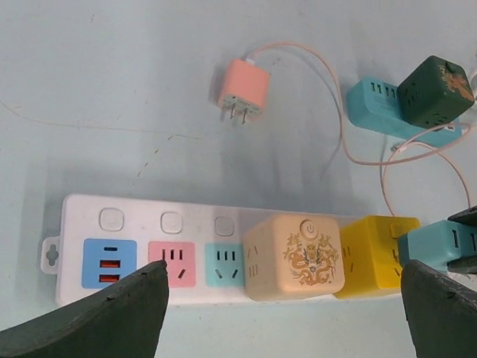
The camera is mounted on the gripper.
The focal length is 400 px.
To swap the beige cube plug and the yellow cube adapter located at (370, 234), which way should someone at the camera slide the yellow cube adapter, left or right?

left

With a left-right mirroring error, which side of the gripper would the white power strip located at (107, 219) show up on in the camera image, right or left?

right

If a pan meant to centre the white power strip went the right way but far too far, which edge of the view would the white power strip drift toward, right or left?

right

Someone told to hand over the left one of the yellow cube adapter and the beige cube plug, as seen in this photo, gives the yellow cube adapter. Was that wrong?

yes

